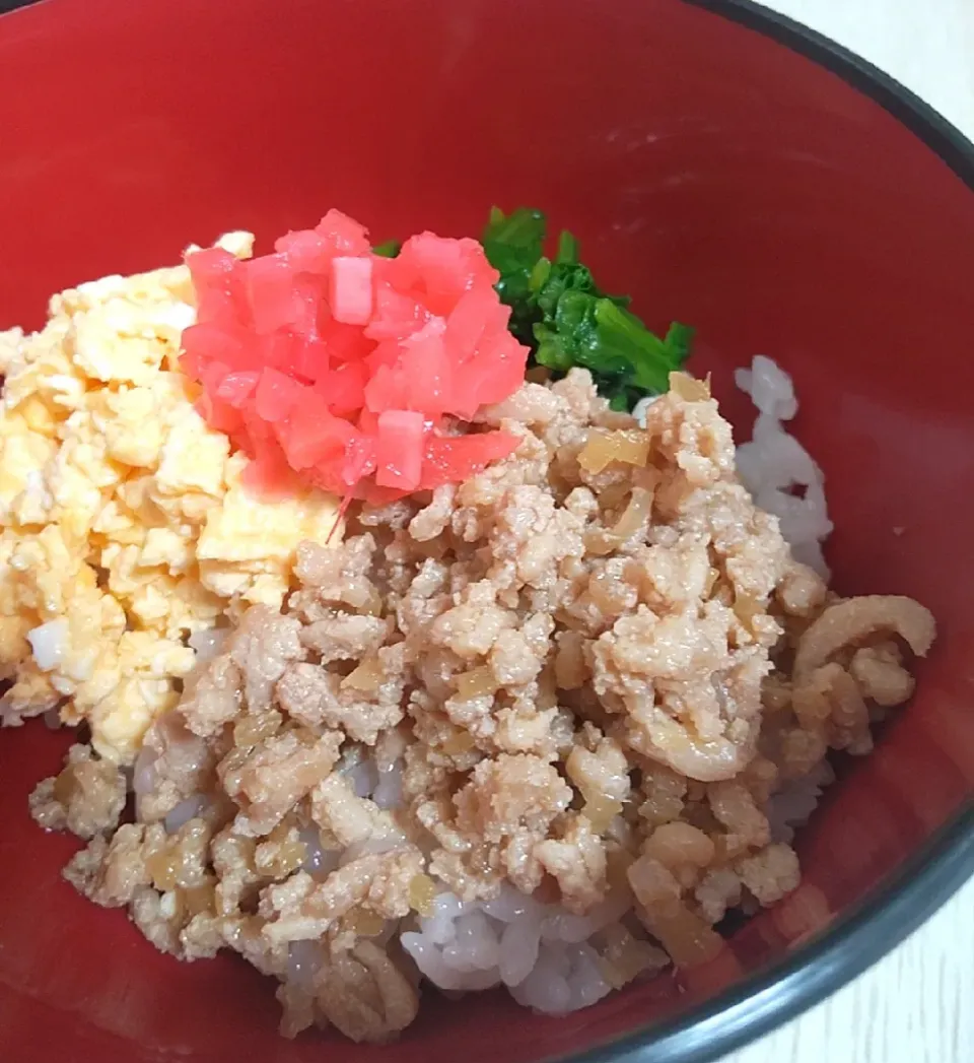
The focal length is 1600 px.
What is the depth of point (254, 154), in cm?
18.8
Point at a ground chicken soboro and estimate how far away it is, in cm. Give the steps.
Position in the image: (499, 716)
Endpoints: (91, 894), (907, 601)
Apparent span = √((907 - 91)² + (894 - 601)²) = 867 px
Actual span ≈ 8.2 cm
Distance from the camera = focal length · actual span / apparent span = 1600 · 8.2 / 867 = 15.1 cm
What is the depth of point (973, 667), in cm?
14.0
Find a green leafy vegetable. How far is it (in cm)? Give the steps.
Position in the image: (575, 314)
Endpoints: (484, 230), (665, 390)
Apparent span = √((665 - 484)² + (390 - 230)²) = 242 px
Actual span ≈ 2.7 cm
Distance from the camera = focal length · actual span / apparent span = 1600 · 2.7 / 242 = 17.9 cm
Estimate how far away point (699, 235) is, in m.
0.19
